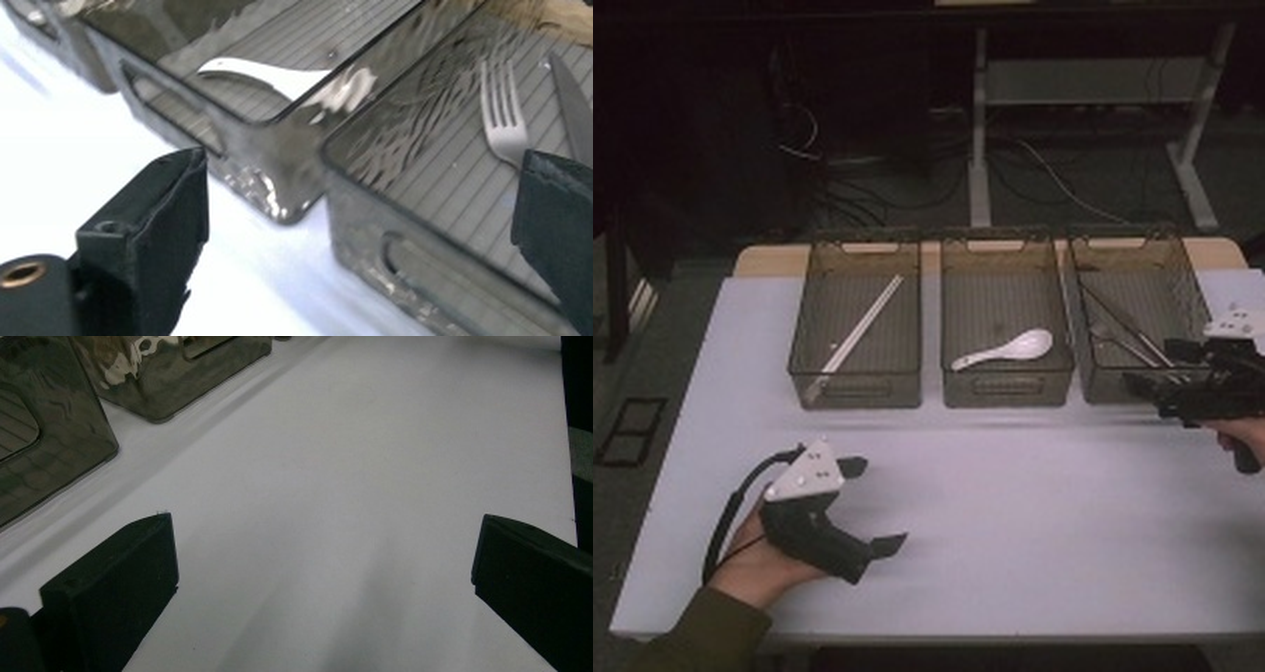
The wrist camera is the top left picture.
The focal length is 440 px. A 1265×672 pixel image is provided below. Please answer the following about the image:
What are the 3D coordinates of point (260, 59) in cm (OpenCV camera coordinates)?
(-2.6, -8.1, 32.2)

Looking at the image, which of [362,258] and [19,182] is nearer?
[362,258]

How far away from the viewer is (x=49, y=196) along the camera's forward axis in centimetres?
26.2

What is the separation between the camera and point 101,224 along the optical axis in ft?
0.216

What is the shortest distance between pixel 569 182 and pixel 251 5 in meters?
0.315

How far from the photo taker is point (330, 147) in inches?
6.46

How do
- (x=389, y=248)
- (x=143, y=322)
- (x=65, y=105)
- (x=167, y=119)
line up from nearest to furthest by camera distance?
(x=143, y=322) → (x=389, y=248) → (x=167, y=119) → (x=65, y=105)

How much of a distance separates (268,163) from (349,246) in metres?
0.050

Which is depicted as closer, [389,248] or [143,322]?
[143,322]

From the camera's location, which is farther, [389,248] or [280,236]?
[280,236]

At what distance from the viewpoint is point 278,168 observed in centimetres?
19.5

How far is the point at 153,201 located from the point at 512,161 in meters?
0.216

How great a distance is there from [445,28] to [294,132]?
131 millimetres

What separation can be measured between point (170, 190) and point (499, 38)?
246 mm

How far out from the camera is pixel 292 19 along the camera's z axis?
0.351 metres

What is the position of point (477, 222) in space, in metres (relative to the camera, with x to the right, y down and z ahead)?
(0.091, 0.027, 0.216)

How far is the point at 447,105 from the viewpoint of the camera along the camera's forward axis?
0.244 m

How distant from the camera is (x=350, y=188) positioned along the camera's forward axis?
152mm

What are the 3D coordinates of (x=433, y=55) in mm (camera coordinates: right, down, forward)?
(63, -52, 194)

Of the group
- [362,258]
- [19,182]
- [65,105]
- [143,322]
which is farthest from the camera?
[65,105]

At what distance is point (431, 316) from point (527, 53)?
0.210 m

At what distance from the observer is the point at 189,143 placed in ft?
0.795

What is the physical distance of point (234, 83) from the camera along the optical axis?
0.306 metres
